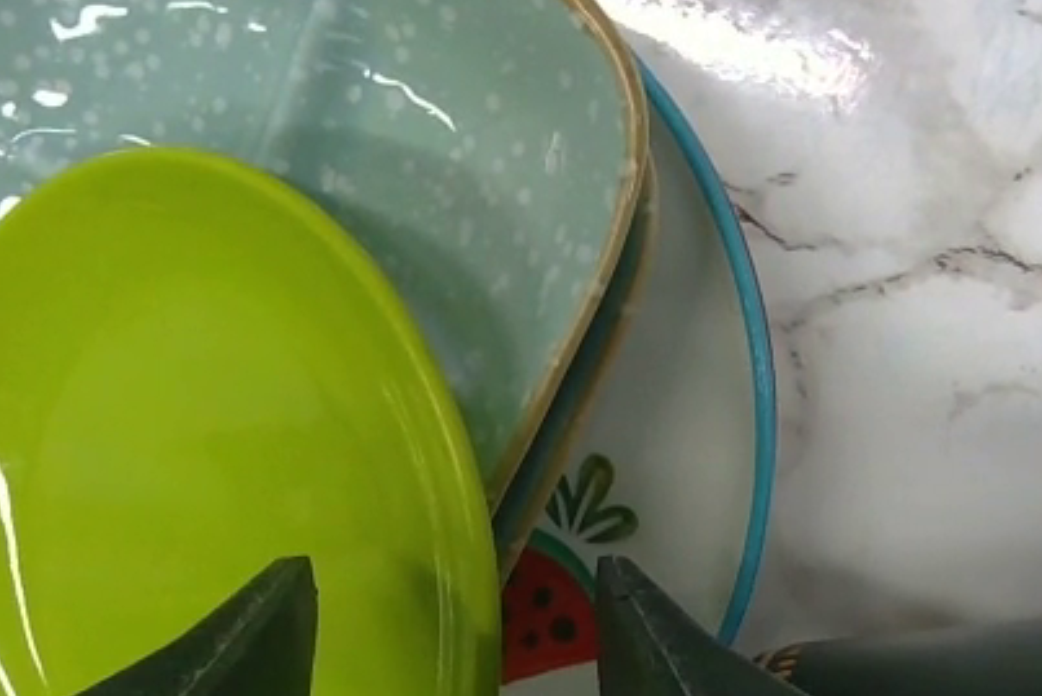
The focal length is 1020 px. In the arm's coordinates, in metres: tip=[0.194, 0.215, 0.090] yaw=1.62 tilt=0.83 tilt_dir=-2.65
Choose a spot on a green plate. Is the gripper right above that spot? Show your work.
Green plate: at (179, 389)
Spot straight below the gripper: (451, 582)
Offset right in the picture ≈ -0.063 m
Offset up in the picture ≈ 0.026 m
Picture right, in the arm's axes = (cos(yaw), sin(yaw)) = (cos(1.62), sin(1.62)) = (-0.049, 0.999)
Picture up, in the arm's axes = (-sin(yaw), cos(yaw)) = (-0.999, -0.049)
Move = offset right × picture right + offset up × picture up = -0.063 × (-0.049, 0.999) + 0.026 × (-0.999, -0.049) = (-0.023, -0.064) m
Target = tip + move = (0.194, 0.215) + (-0.023, -0.064) = (0.171, 0.151) m
Distance to move = √((-0.023)² + (-0.064)²) = 0.068 m
Lined up (within 0.02 m)? 0.068 ≥ 0.02, so no
